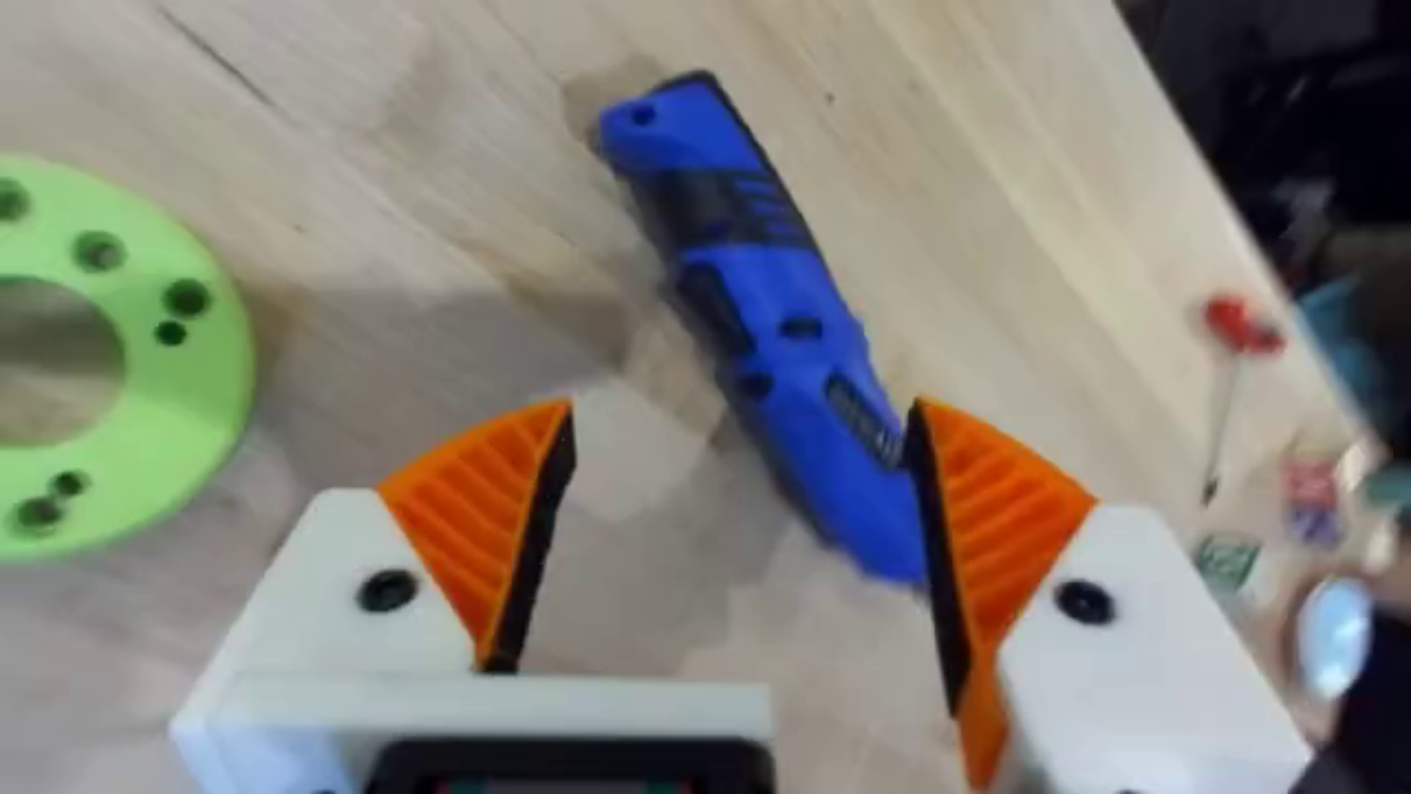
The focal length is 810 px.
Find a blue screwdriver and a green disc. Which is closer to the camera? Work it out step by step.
Blue screwdriver: pixel (772, 365), depth ≈ 26.3 cm
Green disc: pixel (78, 376), depth ≈ 19.5 cm
Depths: 19.5 < 26.3
Closer to the camera: green disc
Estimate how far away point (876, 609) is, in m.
0.340
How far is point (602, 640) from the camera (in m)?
0.275
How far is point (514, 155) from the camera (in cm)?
24.8
